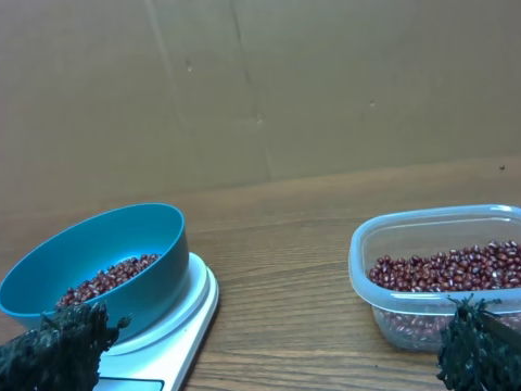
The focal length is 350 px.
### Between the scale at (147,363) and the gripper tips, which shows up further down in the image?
The scale at (147,363) is further down in the image.

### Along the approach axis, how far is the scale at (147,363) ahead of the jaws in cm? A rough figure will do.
Approximately 14 centimeters.

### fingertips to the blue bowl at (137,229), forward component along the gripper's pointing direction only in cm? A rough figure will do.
Estimated 28 centimeters.

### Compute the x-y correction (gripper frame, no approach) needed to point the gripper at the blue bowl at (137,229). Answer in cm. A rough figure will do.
Move 17 centimeters left and 14 centimeters down.

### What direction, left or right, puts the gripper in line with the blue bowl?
Left for the blue bowl.

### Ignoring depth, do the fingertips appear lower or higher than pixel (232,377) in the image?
In the image, the fingertips appear higher than pixel (232,377).

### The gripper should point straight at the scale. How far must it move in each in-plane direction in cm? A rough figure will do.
Just 12 centimeters left and 19 centimeters down.

